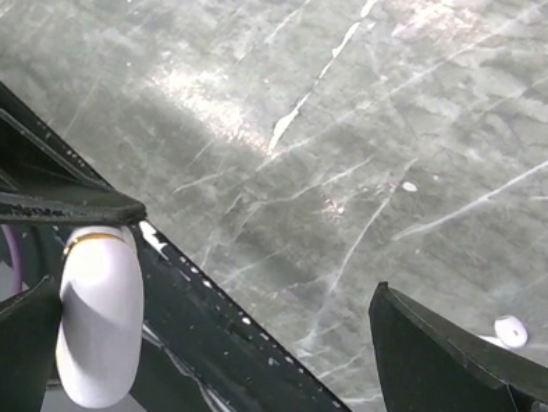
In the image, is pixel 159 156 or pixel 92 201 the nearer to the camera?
pixel 92 201

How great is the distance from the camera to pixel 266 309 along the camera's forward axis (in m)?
0.367

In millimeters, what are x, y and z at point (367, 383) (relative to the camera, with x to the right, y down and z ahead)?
(59, 112, 346)

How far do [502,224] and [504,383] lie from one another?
0.813ft

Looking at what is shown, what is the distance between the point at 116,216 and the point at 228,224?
0.213 metres

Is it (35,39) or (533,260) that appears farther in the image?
(35,39)

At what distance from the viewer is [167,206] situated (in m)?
0.389

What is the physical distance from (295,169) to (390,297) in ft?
0.729

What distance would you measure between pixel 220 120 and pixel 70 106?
0.426 feet

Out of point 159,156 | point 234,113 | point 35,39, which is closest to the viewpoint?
point 234,113

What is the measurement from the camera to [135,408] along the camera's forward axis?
40.9 centimetres

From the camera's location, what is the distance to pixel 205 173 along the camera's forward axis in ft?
1.234

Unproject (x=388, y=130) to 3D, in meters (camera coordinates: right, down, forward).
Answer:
(0.067, -0.044, 0.330)

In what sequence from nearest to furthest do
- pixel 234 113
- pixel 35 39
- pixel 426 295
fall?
1. pixel 426 295
2. pixel 234 113
3. pixel 35 39

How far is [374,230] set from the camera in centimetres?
33.7

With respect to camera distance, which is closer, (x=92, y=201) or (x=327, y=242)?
(x=92, y=201)

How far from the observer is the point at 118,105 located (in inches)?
15.65

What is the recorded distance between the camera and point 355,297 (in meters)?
0.345

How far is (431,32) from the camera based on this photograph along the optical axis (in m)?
0.318

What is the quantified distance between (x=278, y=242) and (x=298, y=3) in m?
0.150

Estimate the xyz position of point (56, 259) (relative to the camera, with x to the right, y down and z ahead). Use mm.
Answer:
(-174, 43, 424)

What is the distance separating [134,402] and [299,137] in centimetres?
23.9

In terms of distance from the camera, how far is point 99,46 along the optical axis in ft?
1.311
